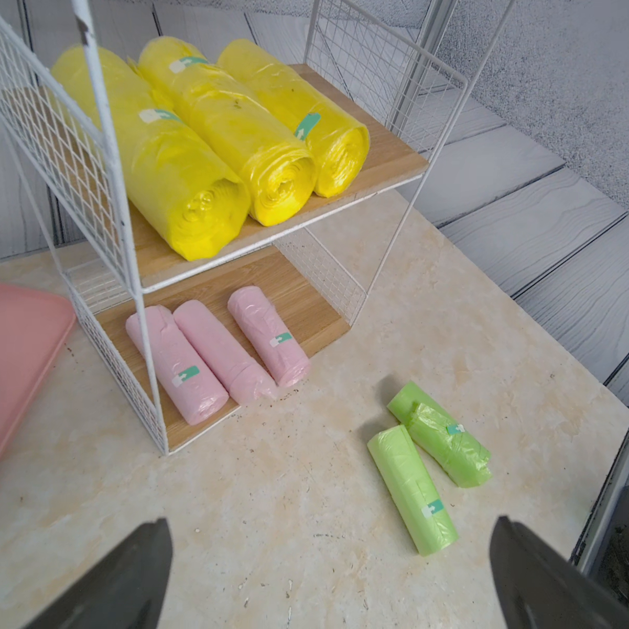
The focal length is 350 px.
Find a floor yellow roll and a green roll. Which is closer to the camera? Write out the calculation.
Floor yellow roll: at (334, 136), depth: about 23.8 cm
Green roll: at (390, 446), depth: about 40.9 cm
Comparison: 23.8 < 40.9
Closer: floor yellow roll
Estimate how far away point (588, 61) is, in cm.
53.8
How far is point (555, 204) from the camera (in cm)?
63.5
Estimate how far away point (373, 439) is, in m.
0.418
